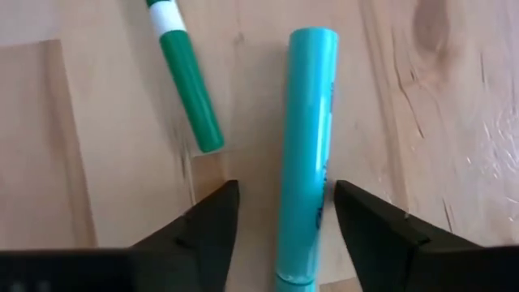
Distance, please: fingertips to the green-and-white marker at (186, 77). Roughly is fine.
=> About 6 cm.
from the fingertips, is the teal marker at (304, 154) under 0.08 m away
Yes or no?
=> yes
